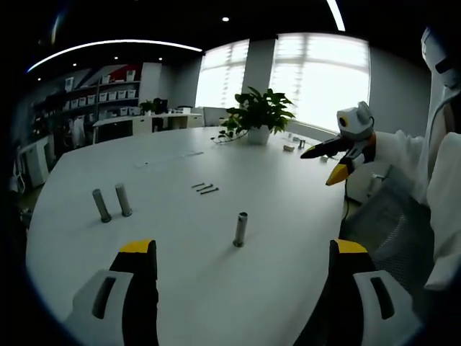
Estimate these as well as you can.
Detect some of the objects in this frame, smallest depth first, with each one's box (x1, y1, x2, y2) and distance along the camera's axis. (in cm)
metal cylinder: [115, 184, 132, 217]; 21.2 cm
metal cylinder: [233, 212, 248, 247]; 22.7 cm
green potted plant: [218, 86, 295, 145]; 84.5 cm
white storage bin: [126, 70, 135, 81]; 310.4 cm

